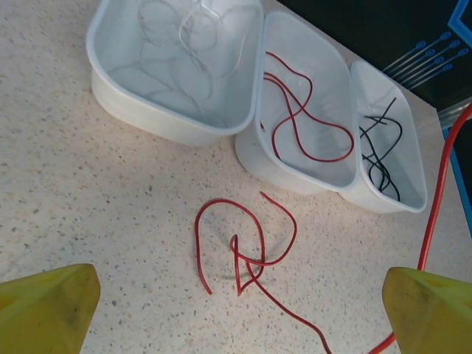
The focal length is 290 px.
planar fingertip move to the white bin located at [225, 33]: left 0.023 m, then up 0.069 m
